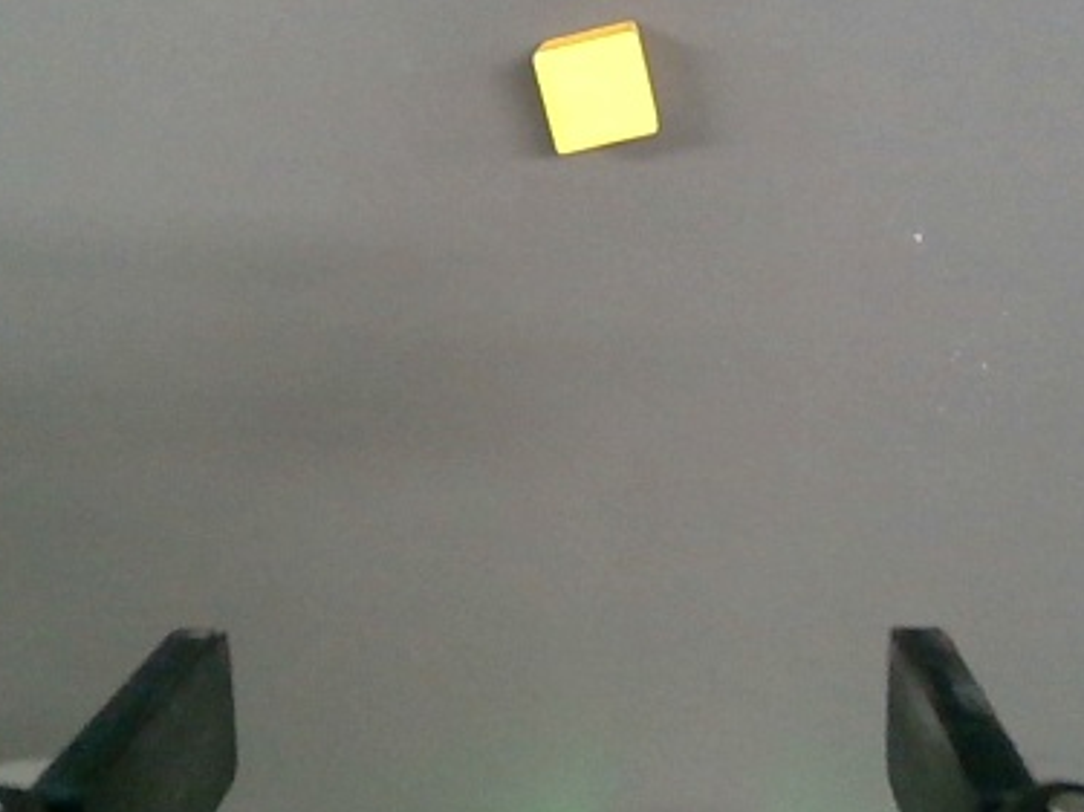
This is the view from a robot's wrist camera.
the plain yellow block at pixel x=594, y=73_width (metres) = 0.050
